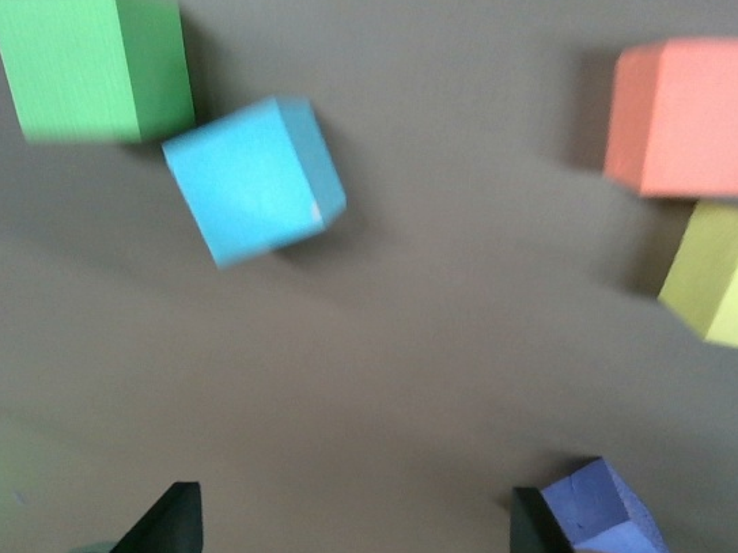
Suppose a robot drags the light blue cube @ (254, 173) a little to the left. Relative to the image, is that toward the centre or away from the centre?
Away from the centre.
To widen the gap between the light blue cube @ (254, 173) and the green cube @ (91, 50) by nudging only the green cube @ (91, 50), which side of the green cube @ (91, 50) do you touch, right or left, in the camera's view?
Right.
If the orange block @ (710, 114) were slid sideways to the nearer side edge of the photo, which edge would it reach, right or left?
Right.
A vertical line starts at the photo's centre and slides sideways. To reach a side edge without ever crossing the green cube @ (91, 50), which way should it slide, left or right?
Right.
For the orange block @ (710, 114) to stay on its side of the gripper but get farther away, must it move right or left in the camera's view?
Right.
